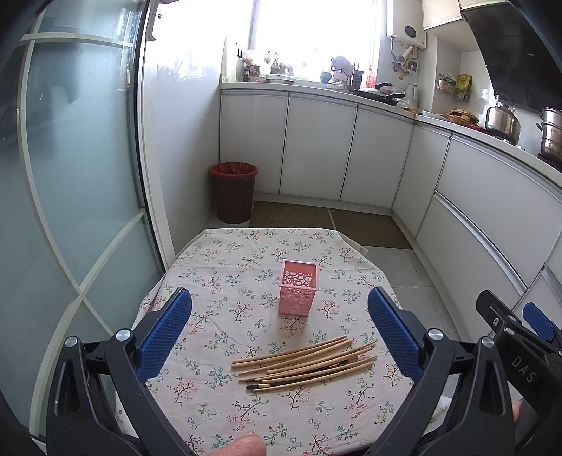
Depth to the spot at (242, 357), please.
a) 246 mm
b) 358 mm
b
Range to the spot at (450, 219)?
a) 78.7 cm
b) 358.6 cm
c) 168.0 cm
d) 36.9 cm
a
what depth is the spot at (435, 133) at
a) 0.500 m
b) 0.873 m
b
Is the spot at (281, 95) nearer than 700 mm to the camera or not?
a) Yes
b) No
b
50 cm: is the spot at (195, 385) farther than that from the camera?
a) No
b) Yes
a
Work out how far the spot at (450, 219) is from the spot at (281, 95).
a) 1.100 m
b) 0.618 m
a
